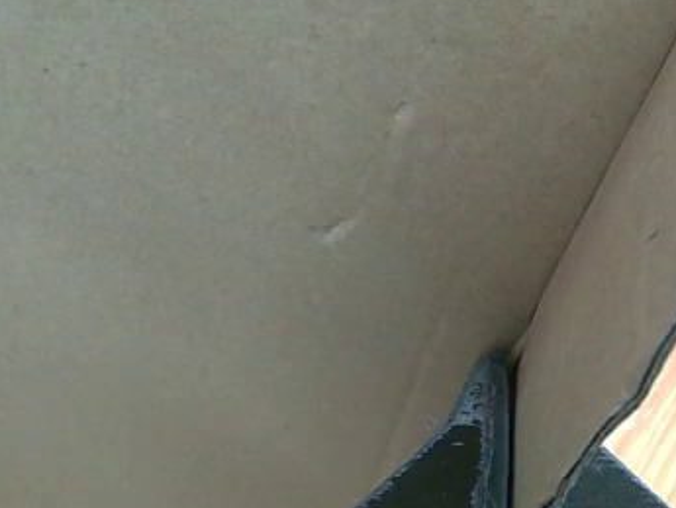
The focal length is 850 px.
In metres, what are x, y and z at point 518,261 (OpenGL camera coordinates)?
(0.029, -0.001, -0.134)

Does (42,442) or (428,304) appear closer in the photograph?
(428,304)

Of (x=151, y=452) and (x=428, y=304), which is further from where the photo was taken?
(x=151, y=452)

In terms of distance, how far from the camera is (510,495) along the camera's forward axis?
9.4 centimetres

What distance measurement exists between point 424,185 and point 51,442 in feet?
0.35

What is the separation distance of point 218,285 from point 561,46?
2.83 inches

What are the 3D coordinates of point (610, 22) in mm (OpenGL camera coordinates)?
(37, 31, -111)

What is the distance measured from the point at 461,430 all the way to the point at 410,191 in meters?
0.04

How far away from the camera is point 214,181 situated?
141mm

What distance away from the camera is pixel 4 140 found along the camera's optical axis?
14.5 cm

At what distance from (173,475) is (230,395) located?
0.103 feet

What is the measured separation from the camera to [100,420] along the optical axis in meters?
0.18

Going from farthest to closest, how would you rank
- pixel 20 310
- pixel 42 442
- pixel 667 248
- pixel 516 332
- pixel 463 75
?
pixel 42 442 → pixel 20 310 → pixel 516 332 → pixel 463 75 → pixel 667 248

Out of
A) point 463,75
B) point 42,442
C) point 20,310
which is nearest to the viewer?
point 463,75

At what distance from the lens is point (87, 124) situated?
0.14 meters

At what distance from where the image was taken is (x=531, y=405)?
0.365 feet

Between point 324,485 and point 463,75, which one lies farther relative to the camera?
point 324,485

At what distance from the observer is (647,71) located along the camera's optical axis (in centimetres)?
11.3

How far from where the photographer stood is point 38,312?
167mm

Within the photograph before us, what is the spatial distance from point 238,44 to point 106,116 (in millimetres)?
25

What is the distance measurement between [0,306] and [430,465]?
102mm

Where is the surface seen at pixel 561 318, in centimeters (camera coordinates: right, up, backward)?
(3.1, -0.9, -11.5)

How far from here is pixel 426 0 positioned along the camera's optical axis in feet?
0.38
